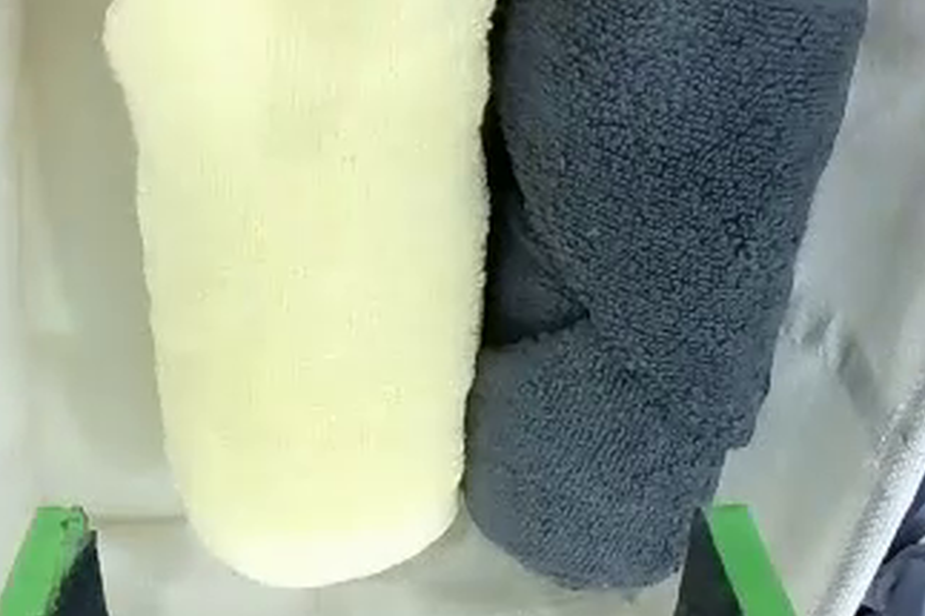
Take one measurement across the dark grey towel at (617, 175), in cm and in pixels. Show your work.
Physical span ≈ 6.5 cm
Edge pixels: (496, 154), (809, 208)
Apparent span = √((809 − 496)² + (208 − 154)²) = 318 px
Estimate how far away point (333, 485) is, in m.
0.239
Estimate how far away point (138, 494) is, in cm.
32.4
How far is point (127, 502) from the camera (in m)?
0.325
